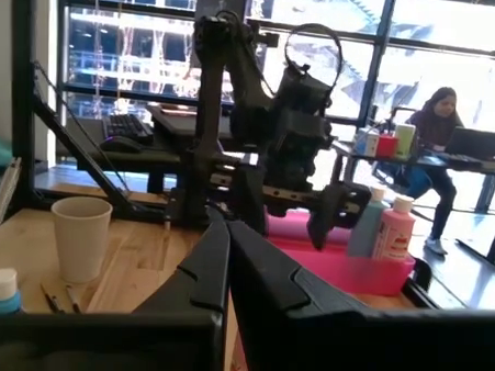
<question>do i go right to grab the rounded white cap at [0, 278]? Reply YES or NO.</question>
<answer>NO</answer>
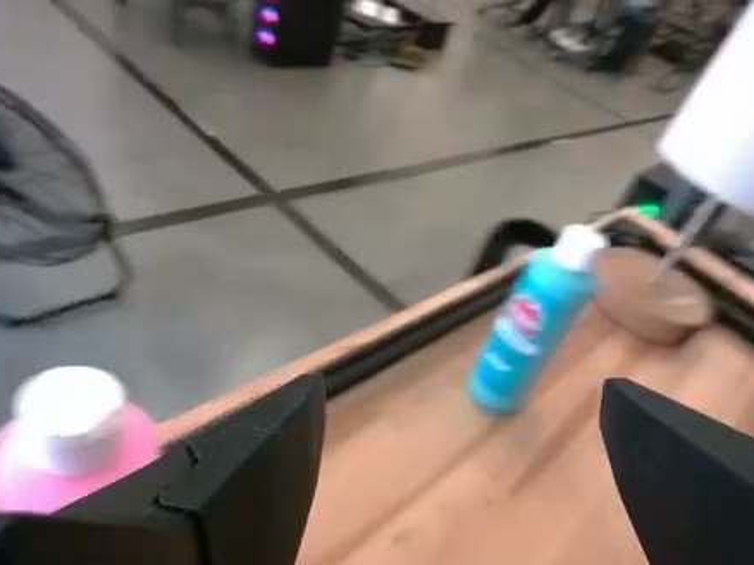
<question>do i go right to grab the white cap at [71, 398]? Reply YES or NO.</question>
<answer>NO</answer>
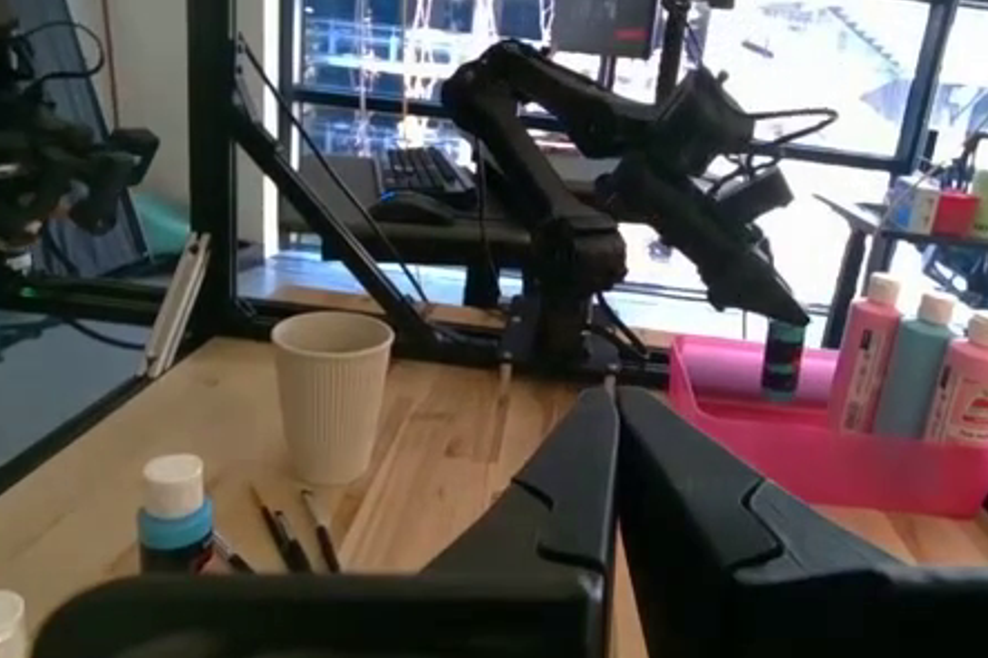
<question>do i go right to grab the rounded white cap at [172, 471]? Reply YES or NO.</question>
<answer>NO</answer>
